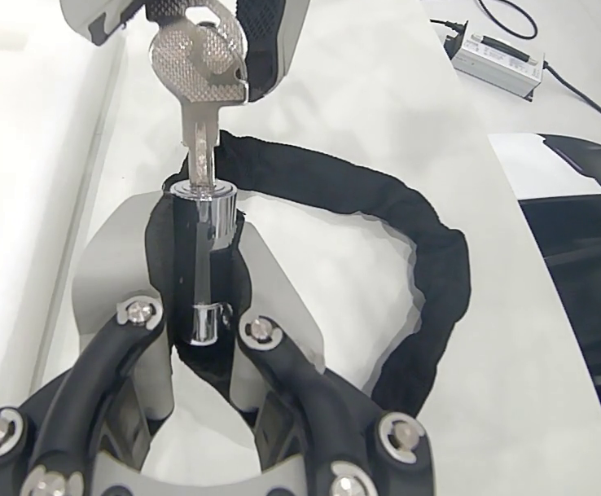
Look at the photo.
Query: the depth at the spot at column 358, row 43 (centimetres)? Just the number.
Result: 34
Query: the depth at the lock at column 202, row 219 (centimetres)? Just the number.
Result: 11
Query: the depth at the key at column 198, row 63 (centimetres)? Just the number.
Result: 10
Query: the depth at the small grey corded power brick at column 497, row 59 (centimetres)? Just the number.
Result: 121
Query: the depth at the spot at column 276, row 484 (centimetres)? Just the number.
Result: 6
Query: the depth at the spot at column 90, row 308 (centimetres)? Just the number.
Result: 9
